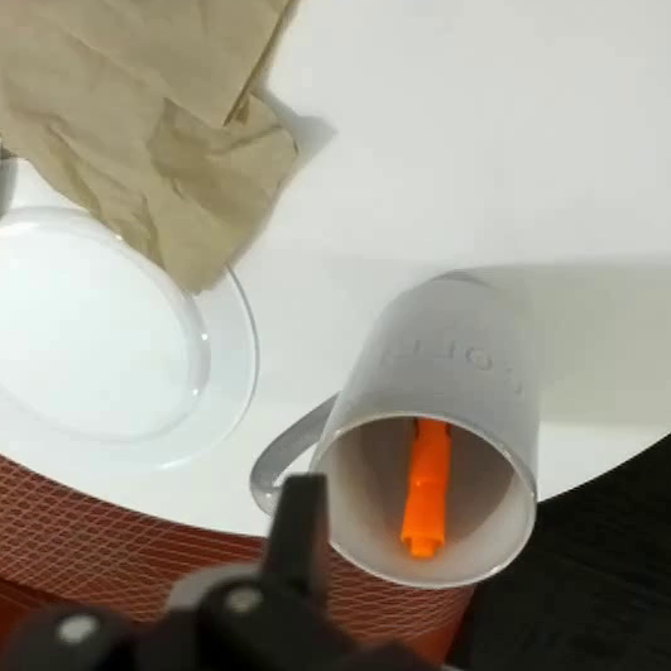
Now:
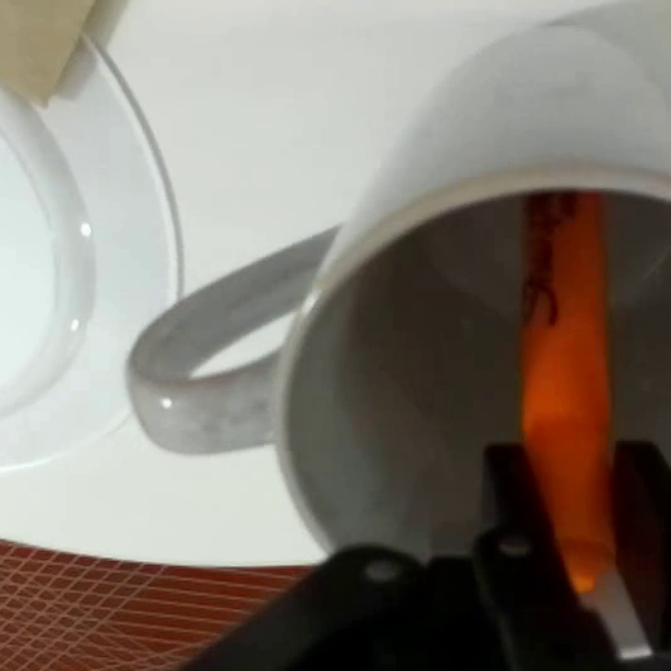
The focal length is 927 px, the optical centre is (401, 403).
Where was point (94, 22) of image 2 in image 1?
[230, 260]
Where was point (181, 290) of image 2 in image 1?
[254, 386]
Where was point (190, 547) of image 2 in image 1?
[237, 521]
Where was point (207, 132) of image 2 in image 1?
[279, 313]
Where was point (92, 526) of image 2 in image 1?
[180, 503]
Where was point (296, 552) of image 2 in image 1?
hidden
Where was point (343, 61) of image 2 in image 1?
[353, 291]
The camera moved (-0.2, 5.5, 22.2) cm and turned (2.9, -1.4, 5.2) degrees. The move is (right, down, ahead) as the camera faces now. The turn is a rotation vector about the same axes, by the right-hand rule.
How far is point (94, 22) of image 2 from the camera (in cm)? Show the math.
Same point in image 1: (230, 260)
Lens distortion: small
With the camera's turn undone = (230, 260) rotated by (-2.9, 1.4, -5.2) degrees = (244, 323)
Disparity in y = 323 − 22 = 301 px
Pixels from centre = 323 − 403 = -80 px
Depth = (focal length × move down − pixels from centre × move ahead) ÷ disparity = (927 × 5.5 − (-80) × 22.2) ÷ 301 = (5098.5 − (-1776)) ÷ 301 = 6874.5 ÷ 301 = 22.8 cm
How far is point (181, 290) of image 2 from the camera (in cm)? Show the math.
Same point in image 1: (254, 386)
Lens distortion: small
With the camera's turn undone = (254, 386) rotated by (-2.9, 1.4, -5.2) degrees = (278, 445)
Disparity in y = 445 − 290 = 155 px
Pixels from centre = 445 − 403 = 42 px
Depth = (focal length × move down − pixels from centre × move ahead) ÷ disparity = (927 × 5.5 − 42 × 22.2) ÷ 155 = (5098.5 − 932.4) ÷ 155 = 4166.1 ÷ 155 = 26.9 cm
